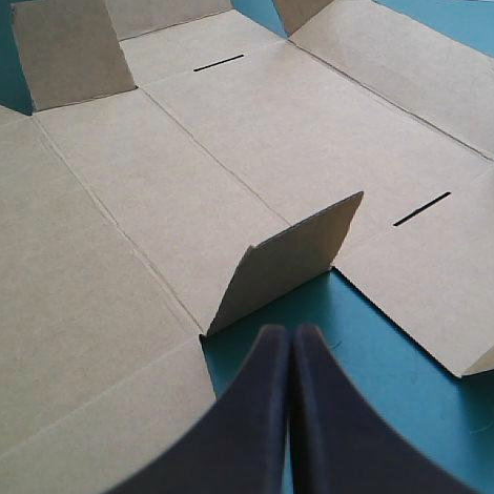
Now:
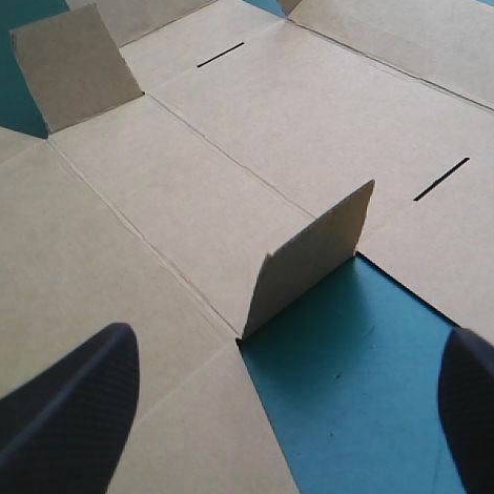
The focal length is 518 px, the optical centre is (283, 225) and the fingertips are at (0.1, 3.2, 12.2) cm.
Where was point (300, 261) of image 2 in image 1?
[279, 261]
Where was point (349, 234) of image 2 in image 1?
[329, 245]
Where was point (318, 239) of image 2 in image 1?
[300, 242]
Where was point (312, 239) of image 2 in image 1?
[295, 240]
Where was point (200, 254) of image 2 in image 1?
[173, 248]
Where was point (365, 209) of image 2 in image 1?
[349, 221]
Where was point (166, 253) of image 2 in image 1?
[138, 242]
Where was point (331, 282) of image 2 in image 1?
[304, 292]
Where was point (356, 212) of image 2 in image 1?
[341, 222]
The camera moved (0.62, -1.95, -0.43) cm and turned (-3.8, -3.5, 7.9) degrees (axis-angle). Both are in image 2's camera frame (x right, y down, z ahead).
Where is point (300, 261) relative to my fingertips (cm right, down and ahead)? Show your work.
Match in image 1: (279, 261)
Lens distortion: small
Without the rotation = (279, 261) rotated by (3.8, 3.5, -7.9) degrees = (313, 225)
Parallax in y = 225 − 261 = -36 px
Pixels from centre = 225 − 225 = 0 px
Depth = (focal length × move down − pixels from centre × move ahead) / parallax = (518 × (-1.95) − 0 × (-0.43)) / (-36) = (-1010.1 − 0) / (-36) = -1010.1 / (-36) = 28.1 cm
Right of the camera = (x − centre x) × depth / focal length = (300 − 283) × 28.1 / 518 = 0.9 cm
Down from the camera = (y − centre y) × depth / focal length = (261 − 225) × 28.1 / 518 = 2.0 cm
From the fingertips = (right, down, depth) − fingertips = (0.9, 2.0, 28.1) − (0.1, 3.2, 12.2) = (0.8, -1.2, 15.9) cm
Between the fingers? no
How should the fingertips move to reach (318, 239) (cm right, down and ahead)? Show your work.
Match in image 1: (300, 242)
Lens distortion: small
Without the rotation = (300, 242) rotated by (3.8, 3.5, -7.9) degrees = (332, 203)
Parallax in y = 203 − 239 = -36 px
Pixels from centre = 203 − 225 = -22 px
Depth = (focal length × move down − pixels from centre × move ahead) / parallax = (518 × (-1.95) − (-22) × (-0.43)) / (-36) = (-1010.1 − 9.46) / (-36) = -1019.56 / (-36) = 28.3 cm
Right of the camera = (x − centre x) × depth / focal length = (318 − 283) × 28.3 / 518 = 1.9 cm
Down from the camera = (y − centre y) × depth / focal length = (239 − 225) × 28.3 / 518 = 0.8 cm
From the fingertips = (right, down, depth) − fingertips = (1.9, 0.8, 28.3) − (0.1, 3.2, 12.2) = (1.8, -2.4, 16.1) cm
Between the fingers? no
